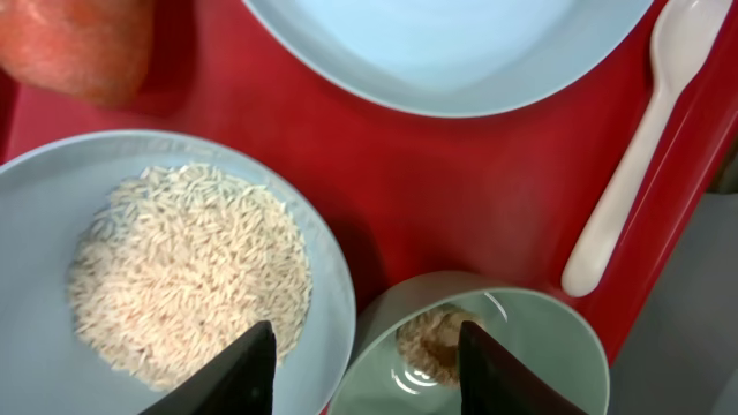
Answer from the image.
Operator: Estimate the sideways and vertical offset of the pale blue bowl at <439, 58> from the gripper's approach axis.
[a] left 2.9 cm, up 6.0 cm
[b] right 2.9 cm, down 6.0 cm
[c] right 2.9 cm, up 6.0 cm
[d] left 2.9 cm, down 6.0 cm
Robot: [c]
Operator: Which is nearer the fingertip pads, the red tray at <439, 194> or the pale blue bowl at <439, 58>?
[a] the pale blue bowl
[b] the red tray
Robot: [b]
